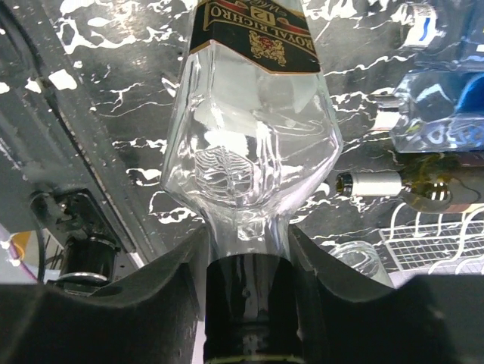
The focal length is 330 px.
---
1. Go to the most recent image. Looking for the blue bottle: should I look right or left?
Right.
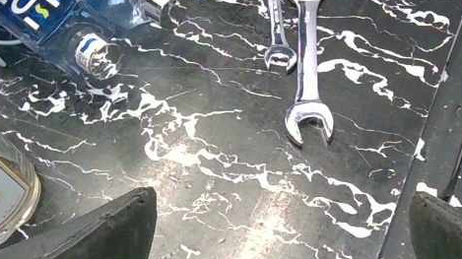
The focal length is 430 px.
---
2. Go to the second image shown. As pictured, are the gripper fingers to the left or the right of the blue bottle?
Right.
